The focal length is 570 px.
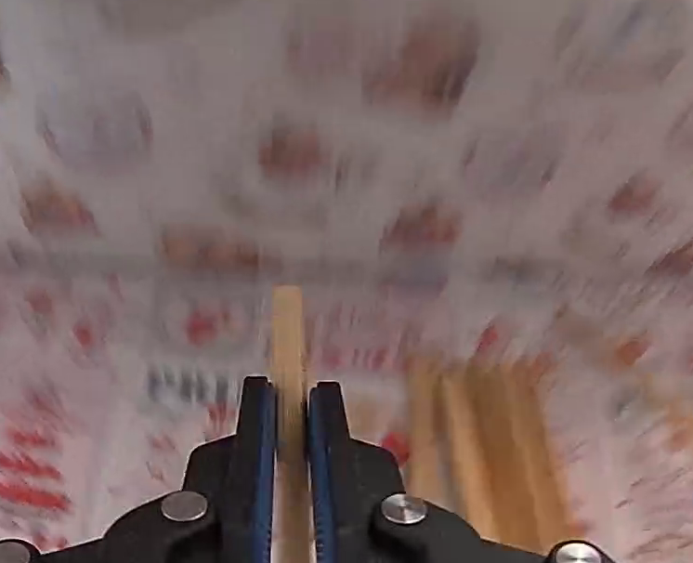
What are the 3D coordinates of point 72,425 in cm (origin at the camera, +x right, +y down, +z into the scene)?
(-9.1, 5.0, 17.2)

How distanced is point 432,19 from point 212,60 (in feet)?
0.19

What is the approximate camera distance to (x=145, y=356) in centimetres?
19.0

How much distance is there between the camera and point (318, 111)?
154 millimetres

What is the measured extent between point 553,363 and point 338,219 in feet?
0.32

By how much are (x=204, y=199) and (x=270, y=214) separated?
0.02 metres

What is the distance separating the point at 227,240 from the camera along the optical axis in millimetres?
199

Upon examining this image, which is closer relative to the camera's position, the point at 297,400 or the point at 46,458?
the point at 297,400

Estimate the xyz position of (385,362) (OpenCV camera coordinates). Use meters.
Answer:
(0.014, 0.029, 0.200)

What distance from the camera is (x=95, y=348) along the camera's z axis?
189 mm

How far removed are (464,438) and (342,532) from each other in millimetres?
119

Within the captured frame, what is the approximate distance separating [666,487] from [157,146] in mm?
213

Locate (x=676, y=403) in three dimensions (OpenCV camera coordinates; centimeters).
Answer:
(13.5, 5.0, 20.1)

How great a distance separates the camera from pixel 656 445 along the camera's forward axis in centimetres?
18.9

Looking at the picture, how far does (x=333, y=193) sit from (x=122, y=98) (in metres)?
0.07

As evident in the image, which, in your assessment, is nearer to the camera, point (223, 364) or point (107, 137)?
point (107, 137)

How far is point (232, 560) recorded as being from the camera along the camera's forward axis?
0.222 ft

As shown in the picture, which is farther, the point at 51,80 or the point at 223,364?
the point at 223,364

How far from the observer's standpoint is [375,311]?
21.2 centimetres

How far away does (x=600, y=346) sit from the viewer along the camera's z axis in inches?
8.40

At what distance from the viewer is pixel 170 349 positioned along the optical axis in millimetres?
193

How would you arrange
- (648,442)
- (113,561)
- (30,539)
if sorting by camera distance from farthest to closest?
(648,442) → (30,539) → (113,561)

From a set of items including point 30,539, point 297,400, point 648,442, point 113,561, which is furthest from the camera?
point 648,442
